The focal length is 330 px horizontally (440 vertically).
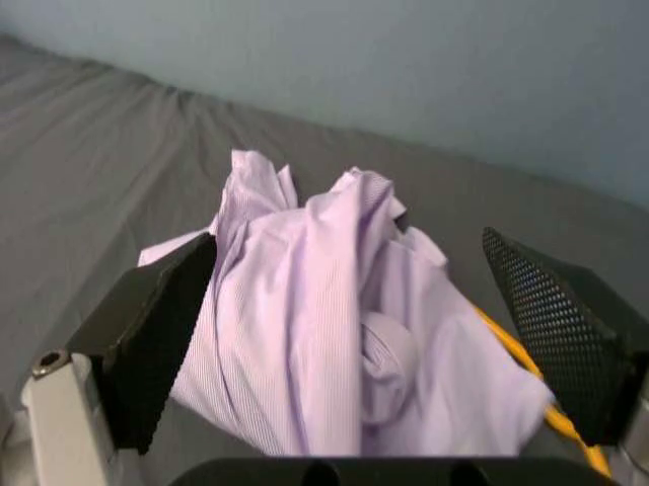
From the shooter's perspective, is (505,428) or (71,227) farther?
(71,227)

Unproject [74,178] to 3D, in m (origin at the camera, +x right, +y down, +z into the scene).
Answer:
(-0.412, -0.084, 0.544)

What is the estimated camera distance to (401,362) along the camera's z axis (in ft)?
0.916

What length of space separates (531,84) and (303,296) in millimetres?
347

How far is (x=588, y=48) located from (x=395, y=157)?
0.235 m

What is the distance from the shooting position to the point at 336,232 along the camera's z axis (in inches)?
11.01

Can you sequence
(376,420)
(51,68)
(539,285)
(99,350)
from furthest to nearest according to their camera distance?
(51,68)
(376,420)
(539,285)
(99,350)

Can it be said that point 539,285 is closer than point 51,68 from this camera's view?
Yes

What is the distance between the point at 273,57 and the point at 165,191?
23.7 cm

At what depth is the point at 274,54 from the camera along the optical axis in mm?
538

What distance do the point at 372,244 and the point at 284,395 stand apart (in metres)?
0.130

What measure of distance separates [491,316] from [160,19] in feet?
2.192

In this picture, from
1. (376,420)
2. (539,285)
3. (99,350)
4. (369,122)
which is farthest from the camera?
(369,122)

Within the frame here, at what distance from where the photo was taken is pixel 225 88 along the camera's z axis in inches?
24.69

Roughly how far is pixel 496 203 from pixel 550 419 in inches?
8.38

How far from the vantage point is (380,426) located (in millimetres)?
268

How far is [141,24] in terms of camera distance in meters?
0.647

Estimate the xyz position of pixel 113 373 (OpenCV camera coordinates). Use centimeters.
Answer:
(-4.3, 2.0, 6.8)

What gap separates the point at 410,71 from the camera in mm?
455

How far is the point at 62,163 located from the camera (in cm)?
56.6

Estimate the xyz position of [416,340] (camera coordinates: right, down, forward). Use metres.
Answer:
(0.086, 0.065, 0.299)

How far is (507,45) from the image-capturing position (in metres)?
0.387
